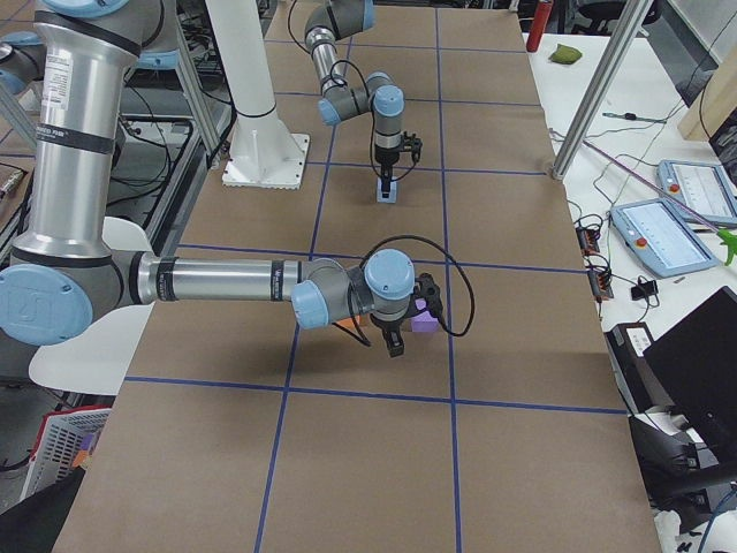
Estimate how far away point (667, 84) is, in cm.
194.9
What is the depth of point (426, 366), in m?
1.05
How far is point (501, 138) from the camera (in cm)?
156.2
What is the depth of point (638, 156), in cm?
165.1
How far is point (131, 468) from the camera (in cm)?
91.9
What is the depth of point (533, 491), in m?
0.90
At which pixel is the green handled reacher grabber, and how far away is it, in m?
(729, 239), 1.315 m
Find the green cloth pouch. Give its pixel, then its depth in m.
(563, 54), 2.041 m
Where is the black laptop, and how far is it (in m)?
(696, 360), 0.866 m
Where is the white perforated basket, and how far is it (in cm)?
(67, 437), 165.7 cm
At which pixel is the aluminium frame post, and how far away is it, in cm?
(602, 89), 115.1 cm
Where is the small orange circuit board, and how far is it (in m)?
(589, 239), 1.377 m
